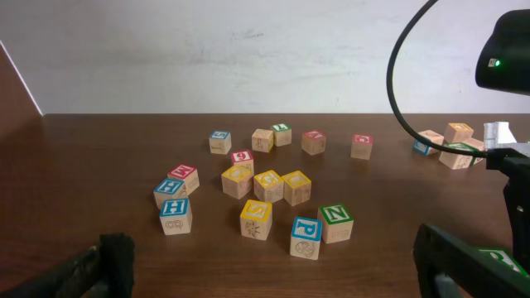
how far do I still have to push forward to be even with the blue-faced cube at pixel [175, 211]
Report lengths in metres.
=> around 0.172 m
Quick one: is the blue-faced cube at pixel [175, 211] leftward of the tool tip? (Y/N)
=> Y
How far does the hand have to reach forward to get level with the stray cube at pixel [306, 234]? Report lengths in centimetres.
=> around 13.9 cm
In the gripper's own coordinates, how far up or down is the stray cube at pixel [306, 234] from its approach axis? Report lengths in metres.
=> 0.129 m down
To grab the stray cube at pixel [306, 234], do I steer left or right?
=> right
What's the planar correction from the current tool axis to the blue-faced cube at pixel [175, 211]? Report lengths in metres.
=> 0.102 m left and 0.126 m down
